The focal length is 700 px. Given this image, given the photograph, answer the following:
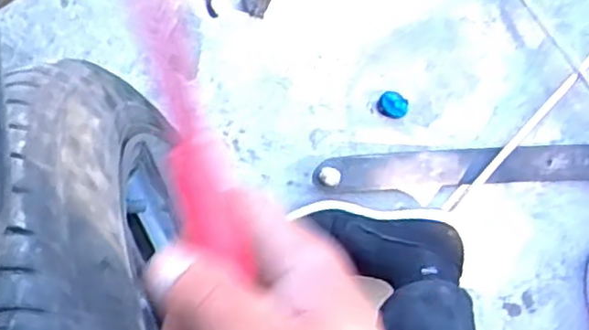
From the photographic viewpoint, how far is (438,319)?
0.761m

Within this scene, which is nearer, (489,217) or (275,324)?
(275,324)

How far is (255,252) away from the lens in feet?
0.844

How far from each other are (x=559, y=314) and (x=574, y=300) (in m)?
0.032

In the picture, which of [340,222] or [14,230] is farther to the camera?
[340,222]

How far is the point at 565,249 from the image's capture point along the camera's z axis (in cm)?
103.0

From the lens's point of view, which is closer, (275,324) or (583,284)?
(275,324)

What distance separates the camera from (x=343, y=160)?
96.0 cm

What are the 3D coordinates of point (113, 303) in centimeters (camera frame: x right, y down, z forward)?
(-9.4, 7.2, 36.6)

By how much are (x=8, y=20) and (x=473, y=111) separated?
65.6 centimetres

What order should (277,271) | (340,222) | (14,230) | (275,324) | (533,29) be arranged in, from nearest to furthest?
(275,324), (277,271), (14,230), (340,222), (533,29)

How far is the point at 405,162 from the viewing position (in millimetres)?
991

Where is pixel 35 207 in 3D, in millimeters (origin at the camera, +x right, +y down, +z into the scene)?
(-140, 23, 381)

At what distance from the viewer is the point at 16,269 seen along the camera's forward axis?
1.152ft

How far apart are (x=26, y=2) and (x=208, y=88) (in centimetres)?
26.8

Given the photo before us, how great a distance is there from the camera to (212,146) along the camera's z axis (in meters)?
0.969

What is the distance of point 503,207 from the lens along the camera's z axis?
100.7 cm

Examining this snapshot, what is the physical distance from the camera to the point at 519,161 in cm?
101.4

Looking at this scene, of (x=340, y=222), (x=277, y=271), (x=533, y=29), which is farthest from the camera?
(x=533, y=29)

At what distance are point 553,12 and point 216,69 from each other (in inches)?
19.92

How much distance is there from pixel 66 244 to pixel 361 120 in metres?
0.659

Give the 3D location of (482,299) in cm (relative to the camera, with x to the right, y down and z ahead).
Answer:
(27.4, 19.6, 100.8)

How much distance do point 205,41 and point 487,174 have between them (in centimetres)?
44.5
